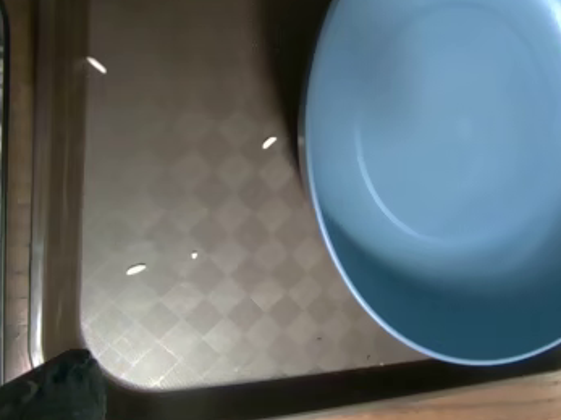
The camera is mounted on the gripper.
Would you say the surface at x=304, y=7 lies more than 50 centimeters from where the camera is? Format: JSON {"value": false}
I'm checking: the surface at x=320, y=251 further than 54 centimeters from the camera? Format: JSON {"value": false}
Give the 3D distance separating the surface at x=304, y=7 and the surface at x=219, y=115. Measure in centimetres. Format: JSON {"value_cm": 5.8}
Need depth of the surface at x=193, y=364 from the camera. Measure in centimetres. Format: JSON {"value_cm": 22.6}
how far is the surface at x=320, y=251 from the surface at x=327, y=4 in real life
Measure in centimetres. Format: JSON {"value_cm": 10.7}
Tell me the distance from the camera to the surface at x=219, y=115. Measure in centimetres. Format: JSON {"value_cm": 21.1}
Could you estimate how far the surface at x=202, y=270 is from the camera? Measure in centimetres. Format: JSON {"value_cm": 22.0}
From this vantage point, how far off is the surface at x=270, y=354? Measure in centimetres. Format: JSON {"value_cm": 23.7}
